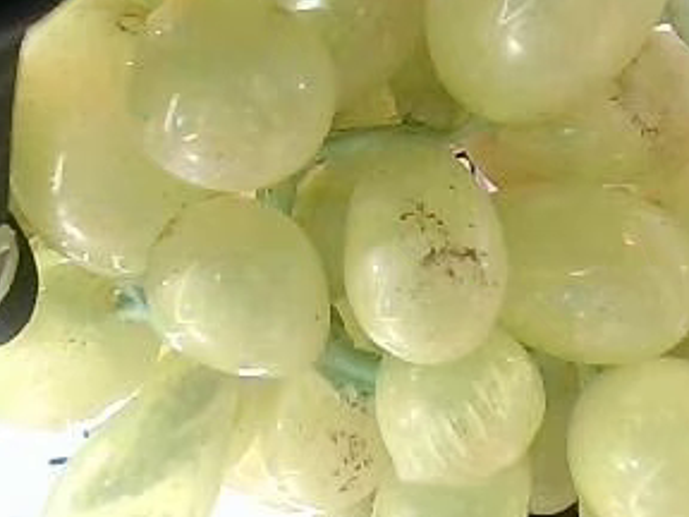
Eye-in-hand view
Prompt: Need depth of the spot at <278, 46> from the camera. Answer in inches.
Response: 3.2 in.

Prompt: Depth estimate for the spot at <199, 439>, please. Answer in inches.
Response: 4.2 in.

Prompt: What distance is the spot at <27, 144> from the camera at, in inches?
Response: 3.6 in.

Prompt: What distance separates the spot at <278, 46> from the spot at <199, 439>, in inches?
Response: 2.1 in.

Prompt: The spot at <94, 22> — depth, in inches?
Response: 3.8 in.

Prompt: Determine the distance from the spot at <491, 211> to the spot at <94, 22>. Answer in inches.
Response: 2.2 in.

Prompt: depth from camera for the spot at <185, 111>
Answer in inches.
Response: 3.2 in.

